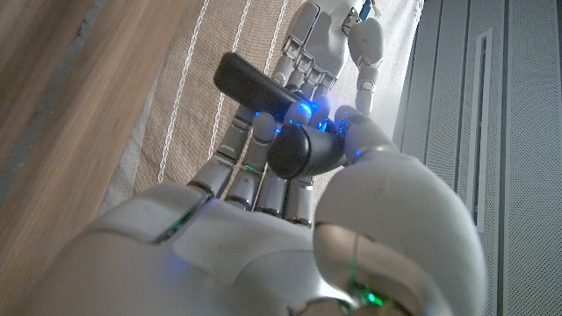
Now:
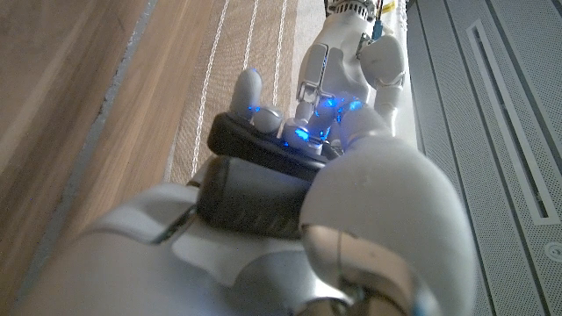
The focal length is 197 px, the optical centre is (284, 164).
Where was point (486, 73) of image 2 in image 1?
[478, 86]
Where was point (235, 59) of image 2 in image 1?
[235, 2]
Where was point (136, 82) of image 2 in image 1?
[120, 6]
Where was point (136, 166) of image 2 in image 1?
[114, 95]
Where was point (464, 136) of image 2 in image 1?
[439, 141]
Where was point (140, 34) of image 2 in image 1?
out of view
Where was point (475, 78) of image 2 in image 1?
[467, 88]
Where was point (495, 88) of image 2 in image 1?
[480, 103]
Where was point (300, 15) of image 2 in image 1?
out of view
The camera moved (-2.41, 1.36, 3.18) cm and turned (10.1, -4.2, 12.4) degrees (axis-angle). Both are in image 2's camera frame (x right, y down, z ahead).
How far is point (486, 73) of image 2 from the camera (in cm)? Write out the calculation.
Match in image 1: (478, 86)
Lens distortion: small, but non-square pixels can throw off triangulation
Depth by eye: about 113.3 cm
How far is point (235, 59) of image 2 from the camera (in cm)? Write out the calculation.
Match in image 1: (235, 2)
Lens distortion: small, but non-square pixels can throw off triangulation
Depth by eye: about 61.9 cm
